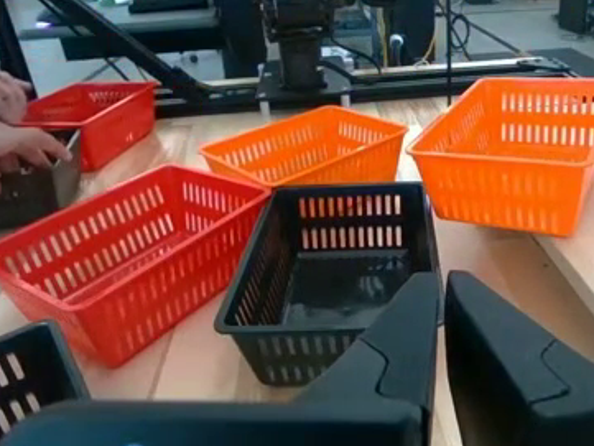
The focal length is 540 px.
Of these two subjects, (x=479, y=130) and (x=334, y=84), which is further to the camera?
(x=334, y=84)

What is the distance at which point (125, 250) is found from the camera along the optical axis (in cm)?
46.9

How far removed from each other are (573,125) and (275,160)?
11.88 inches

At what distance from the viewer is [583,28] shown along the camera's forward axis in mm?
3273

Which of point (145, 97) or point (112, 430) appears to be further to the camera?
point (145, 97)

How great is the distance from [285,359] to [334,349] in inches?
1.12

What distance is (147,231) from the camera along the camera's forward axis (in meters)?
0.48

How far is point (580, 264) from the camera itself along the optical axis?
315 millimetres

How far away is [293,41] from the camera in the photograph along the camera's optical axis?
2.361ft

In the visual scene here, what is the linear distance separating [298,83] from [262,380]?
0.54 metres

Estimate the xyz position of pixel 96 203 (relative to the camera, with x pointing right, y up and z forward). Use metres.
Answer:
(-0.152, 0.016, 0.443)

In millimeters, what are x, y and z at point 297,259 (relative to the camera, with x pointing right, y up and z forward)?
(2, -28, 429)

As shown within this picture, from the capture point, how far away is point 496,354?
0.07m

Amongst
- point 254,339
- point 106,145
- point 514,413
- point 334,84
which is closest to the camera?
point 514,413

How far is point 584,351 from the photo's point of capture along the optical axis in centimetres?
30.0

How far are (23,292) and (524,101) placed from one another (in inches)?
17.94

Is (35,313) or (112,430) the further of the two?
(35,313)

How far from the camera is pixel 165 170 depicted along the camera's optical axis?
1.577 feet

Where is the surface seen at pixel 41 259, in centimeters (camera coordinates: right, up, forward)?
(-18.0, -2.5, 41.8)

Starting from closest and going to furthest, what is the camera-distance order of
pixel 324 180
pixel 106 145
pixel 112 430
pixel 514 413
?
pixel 112 430, pixel 514 413, pixel 324 180, pixel 106 145

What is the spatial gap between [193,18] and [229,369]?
1.08 m

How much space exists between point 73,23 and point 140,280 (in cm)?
55.9

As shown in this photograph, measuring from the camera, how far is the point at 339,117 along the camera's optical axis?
22.98 inches
